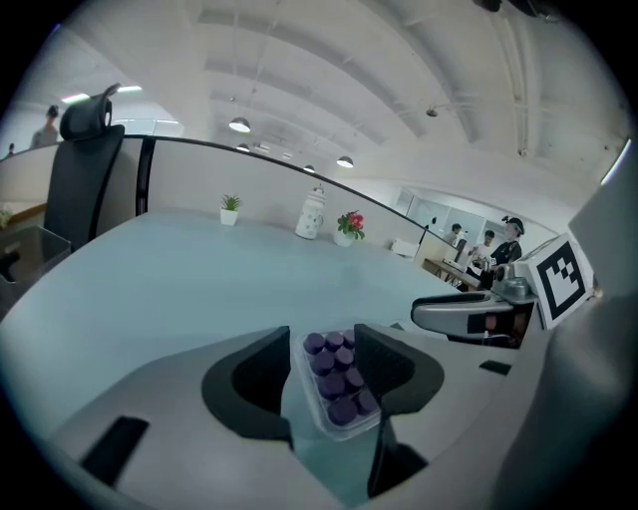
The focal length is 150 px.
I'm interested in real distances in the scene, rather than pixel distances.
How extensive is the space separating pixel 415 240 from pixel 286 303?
128.5 centimetres

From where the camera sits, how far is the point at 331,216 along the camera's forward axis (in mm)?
708

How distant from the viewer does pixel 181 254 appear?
0.699ft

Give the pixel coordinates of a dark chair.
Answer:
(86, 168)

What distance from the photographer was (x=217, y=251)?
10.53 inches

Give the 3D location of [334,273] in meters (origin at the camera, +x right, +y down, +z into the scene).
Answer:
(0.034, 0.051, 0.352)

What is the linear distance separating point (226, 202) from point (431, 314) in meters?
0.524

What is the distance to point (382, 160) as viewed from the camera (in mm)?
4342

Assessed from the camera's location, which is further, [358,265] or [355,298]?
[358,265]

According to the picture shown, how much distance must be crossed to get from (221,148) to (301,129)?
5571 millimetres

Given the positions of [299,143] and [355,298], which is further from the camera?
[299,143]

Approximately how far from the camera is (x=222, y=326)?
0.138 metres

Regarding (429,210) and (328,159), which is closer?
(429,210)

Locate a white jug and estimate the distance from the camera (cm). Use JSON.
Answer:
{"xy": [311, 215], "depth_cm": 50.6}

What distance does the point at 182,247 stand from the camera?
232mm

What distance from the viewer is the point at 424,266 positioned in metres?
1.442

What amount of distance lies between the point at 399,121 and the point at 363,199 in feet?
13.546

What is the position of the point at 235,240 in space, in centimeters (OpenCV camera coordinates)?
(-20.7, -2.8, 34.0)

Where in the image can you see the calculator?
[337, 383]

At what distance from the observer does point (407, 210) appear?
15.876 feet

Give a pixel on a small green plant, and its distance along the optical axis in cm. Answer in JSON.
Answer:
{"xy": [230, 207], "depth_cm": 40.4}
